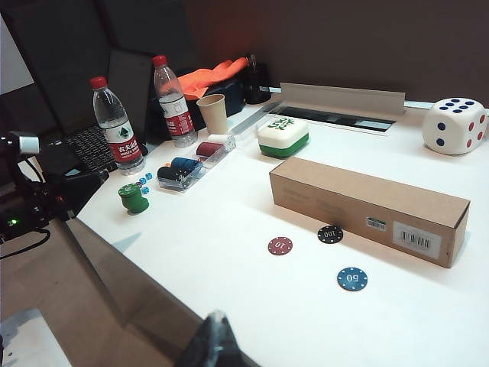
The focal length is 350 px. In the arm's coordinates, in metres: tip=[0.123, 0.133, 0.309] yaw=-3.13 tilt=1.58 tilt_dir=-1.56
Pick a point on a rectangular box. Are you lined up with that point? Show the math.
Rectangular box: at (368, 208)
Going straight down, the gripper lands: below the image
Offset right in the image ≈ 0.130 m
Offset up in the image ≈ 0.340 m
Image right, in the arm's axes = (cos(yaw), sin(yaw)) = (cos(-3.13), sin(-3.13)) = (-1.000, -0.012)
Image up, in the arm's axes = (-sin(yaw), cos(yaw)) = (0.012, -1.000)
Move = offset right × image right + offset up × image up = 0.130 × (-1.000, -0.012) + 0.340 × (0.012, -1.000) = (-0.126, -0.342) m
Target = tip + move = (0.123, 0.133) + (-0.126, -0.342) = (-0.003, -0.209) m
Length of the move = √((-0.126)² + (-0.342)²) = 0.364 m
Lined up (within 0.02 m)? 0.364 ≥ 0.02, so no
